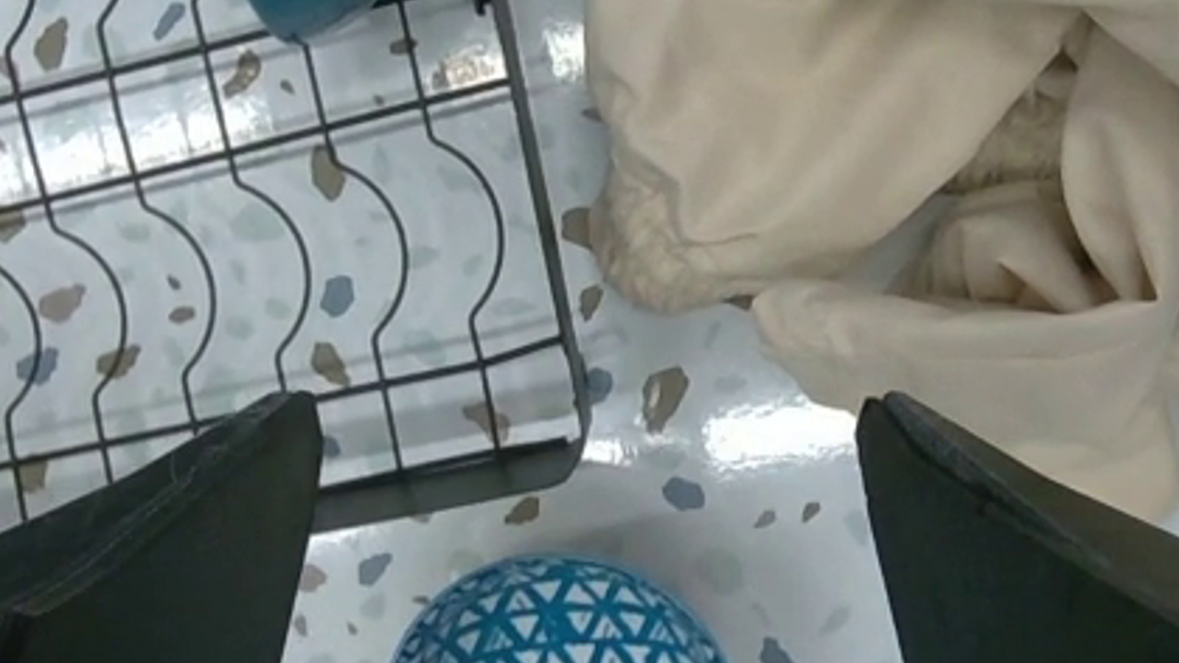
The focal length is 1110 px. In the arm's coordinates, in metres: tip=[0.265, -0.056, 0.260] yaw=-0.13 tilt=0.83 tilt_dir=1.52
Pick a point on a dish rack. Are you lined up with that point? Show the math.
Dish rack: pixel (21, 209)
Where the gripper would land if it went straight down: (644, 294)
Error right in the picture: about -0.236 m
Error up in the picture: about 0.029 m
Picture right, in the arm's axes = (cos(yaw), sin(yaw)) = (cos(-0.13), sin(-0.13)) = (0.992, -0.130)
Picture up, in the arm's axes = (-sin(yaw), cos(yaw)) = (0.130, 0.992)
Move = error right * picture right + error up * picture up = -0.236 * (0.992, -0.130) + 0.029 * (0.130, 0.992) = (-0.230, 0.059) m
New position = tip + move = (0.265, -0.056) + (-0.230, 0.059) = (0.035, 0.003) m
Length of the move = sqrt((-0.230)^2 + 0.059^2) = 0.237 m
Lined up (within 0.02 m)? 0.237 >= 0.02, so no
